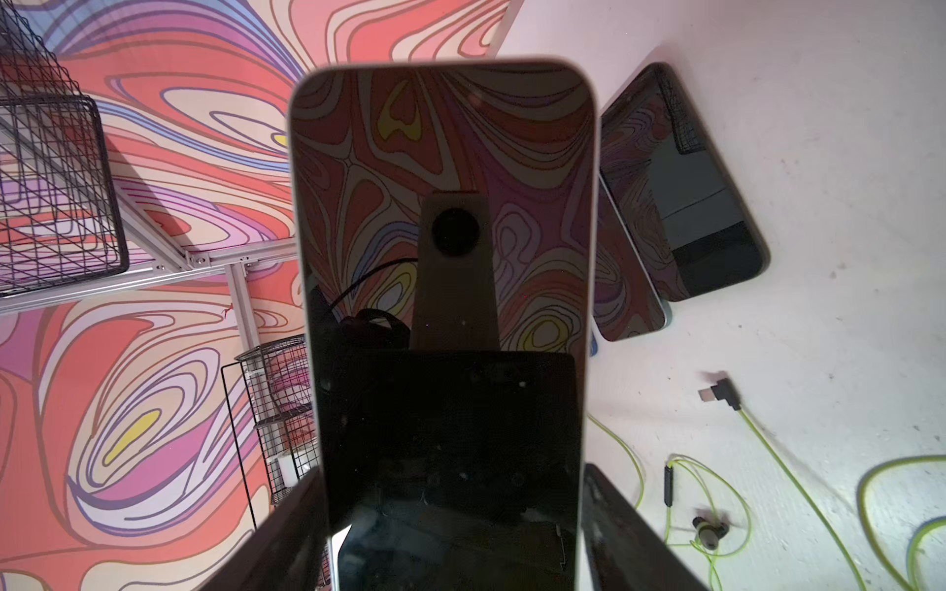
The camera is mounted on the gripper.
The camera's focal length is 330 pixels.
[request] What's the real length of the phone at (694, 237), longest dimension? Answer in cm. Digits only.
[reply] 15.2
